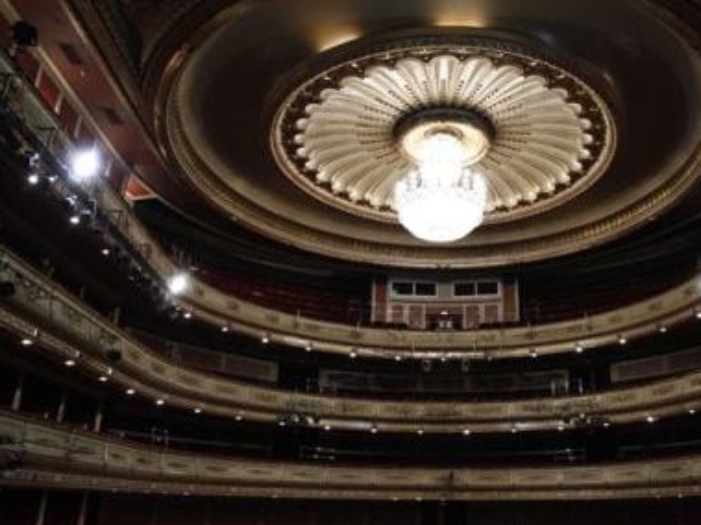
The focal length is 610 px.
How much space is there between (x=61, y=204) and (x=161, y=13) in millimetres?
4136

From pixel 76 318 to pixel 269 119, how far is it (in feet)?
19.3

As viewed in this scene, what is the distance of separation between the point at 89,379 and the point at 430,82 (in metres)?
10.5

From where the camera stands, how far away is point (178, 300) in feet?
57.1

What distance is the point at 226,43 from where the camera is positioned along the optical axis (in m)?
12.5

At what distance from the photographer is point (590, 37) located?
38.2ft

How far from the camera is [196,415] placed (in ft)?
65.7

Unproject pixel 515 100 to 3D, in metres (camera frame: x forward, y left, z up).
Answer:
(13.78, -3.85, 3.73)

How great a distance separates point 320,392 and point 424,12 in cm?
1366

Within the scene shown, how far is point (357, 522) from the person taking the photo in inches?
834

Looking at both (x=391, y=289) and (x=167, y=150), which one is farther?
(x=391, y=289)

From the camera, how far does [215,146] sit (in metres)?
16.0

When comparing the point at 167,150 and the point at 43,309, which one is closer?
the point at 43,309

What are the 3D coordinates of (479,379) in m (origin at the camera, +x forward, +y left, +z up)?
(22.80, -5.04, -4.53)

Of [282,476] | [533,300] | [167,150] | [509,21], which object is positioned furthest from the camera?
[533,300]

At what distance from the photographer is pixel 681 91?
12.5 m

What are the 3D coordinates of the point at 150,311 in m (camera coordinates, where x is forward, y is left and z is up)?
(18.62, 5.61, -1.45)

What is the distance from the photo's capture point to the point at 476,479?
19.5m

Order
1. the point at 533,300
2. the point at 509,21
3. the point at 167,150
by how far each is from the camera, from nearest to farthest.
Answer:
the point at 509,21, the point at 167,150, the point at 533,300

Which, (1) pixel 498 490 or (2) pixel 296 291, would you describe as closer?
(1) pixel 498 490

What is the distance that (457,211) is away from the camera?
481 inches

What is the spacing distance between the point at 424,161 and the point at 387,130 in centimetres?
142

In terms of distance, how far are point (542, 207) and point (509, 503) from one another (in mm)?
10651
